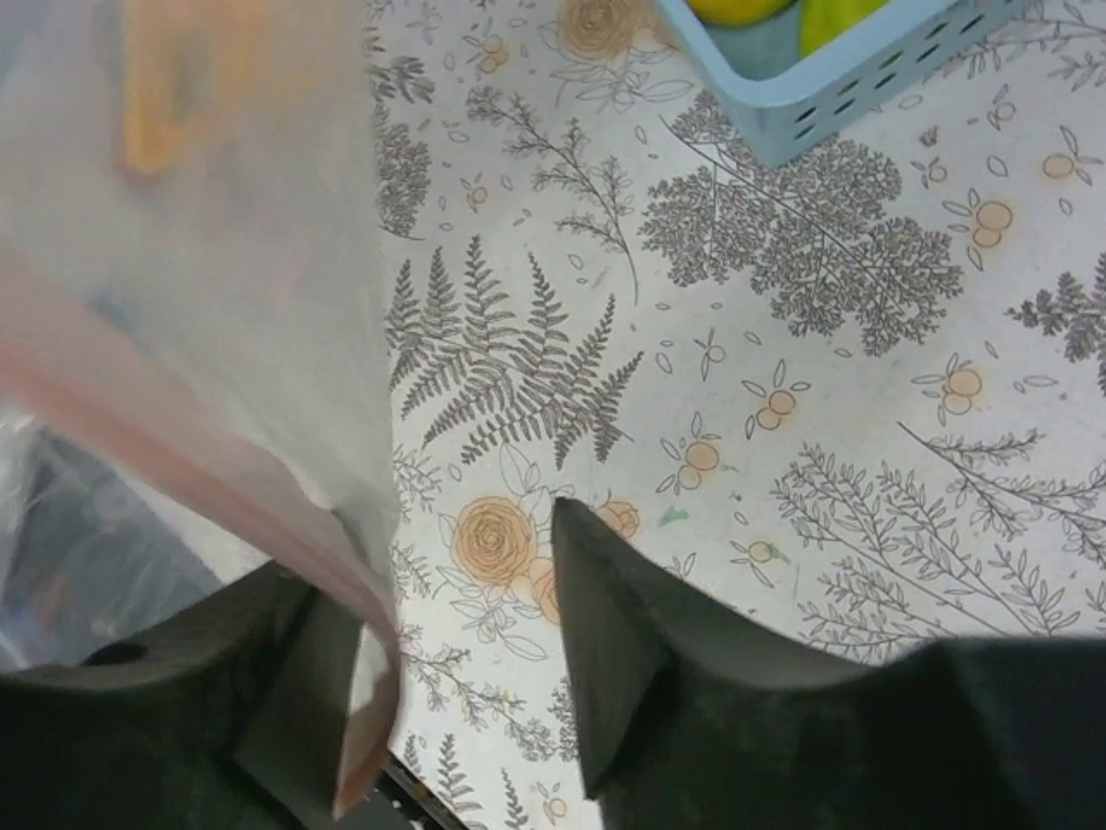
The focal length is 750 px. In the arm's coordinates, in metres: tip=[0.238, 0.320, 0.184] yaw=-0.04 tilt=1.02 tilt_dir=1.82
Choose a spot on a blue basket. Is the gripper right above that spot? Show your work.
Blue basket: at (788, 99)
Going straight down, the gripper lands at: (651, 498)
Gap right in the picture ≈ 0.061 m
Gap up in the picture ≈ 0.117 m
Picture right, in the arm's axes = (cos(yaw), sin(yaw)) = (cos(-0.04), sin(-0.04)) = (0.999, -0.040)
Picture up, in the arm's axes = (-sin(yaw), cos(yaw)) = (0.040, 0.999)
Move = gap right × picture right + gap up × picture up = 0.061 × (0.999, -0.040) + 0.117 × (0.040, 0.999) = (0.066, 0.114) m
New position = tip + move = (0.238, 0.320) + (0.066, 0.114) = (0.304, 0.434) m
Length of the move = √(0.066² + 0.114²) = 0.132 m
Lined up (within 0.02 m)? 0.132 ≥ 0.02, so no
